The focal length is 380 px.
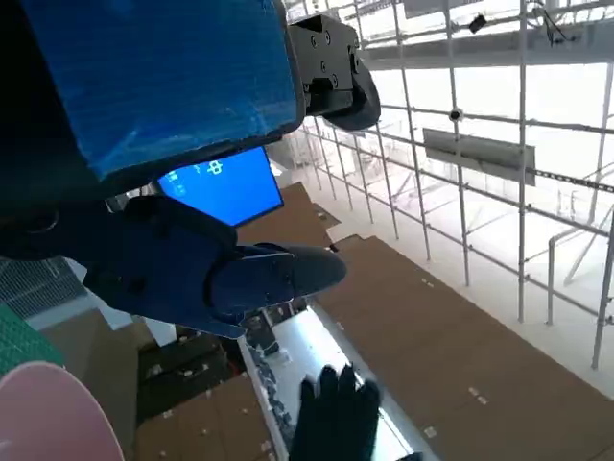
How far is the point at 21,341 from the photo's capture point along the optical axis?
0.45 meters

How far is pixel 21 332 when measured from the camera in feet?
1.51
